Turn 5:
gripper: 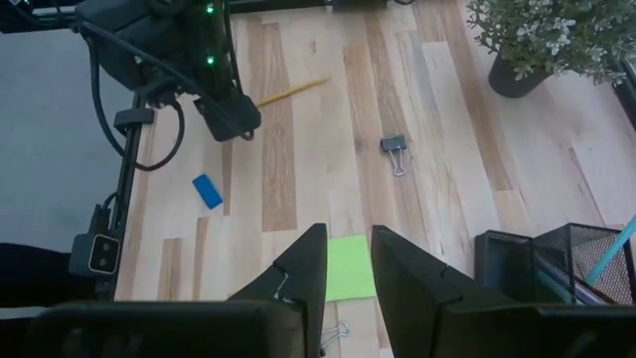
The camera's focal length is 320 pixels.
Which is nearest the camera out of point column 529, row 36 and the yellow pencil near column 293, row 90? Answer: point column 529, row 36
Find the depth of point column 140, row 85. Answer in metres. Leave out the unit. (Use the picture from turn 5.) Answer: 0.304
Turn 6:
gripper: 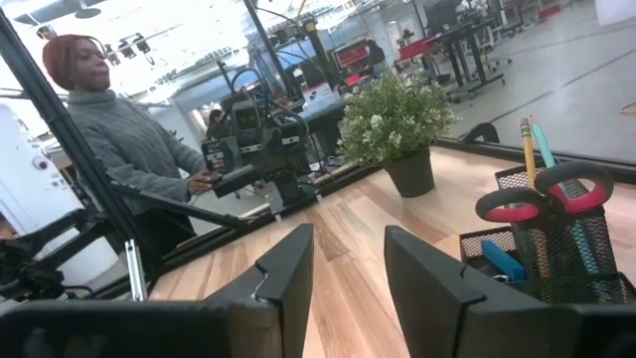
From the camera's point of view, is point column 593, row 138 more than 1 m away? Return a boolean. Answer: True
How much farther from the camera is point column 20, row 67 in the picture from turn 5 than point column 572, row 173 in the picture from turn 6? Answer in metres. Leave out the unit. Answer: 1.447
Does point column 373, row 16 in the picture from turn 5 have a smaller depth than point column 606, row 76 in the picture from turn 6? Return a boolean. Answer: True
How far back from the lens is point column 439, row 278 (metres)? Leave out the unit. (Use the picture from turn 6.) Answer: 0.068
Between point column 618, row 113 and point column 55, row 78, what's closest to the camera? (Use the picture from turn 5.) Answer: point column 618, row 113
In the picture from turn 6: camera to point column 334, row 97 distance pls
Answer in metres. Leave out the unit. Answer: 1.343
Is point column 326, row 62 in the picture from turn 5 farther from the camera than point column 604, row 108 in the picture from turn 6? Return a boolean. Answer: False
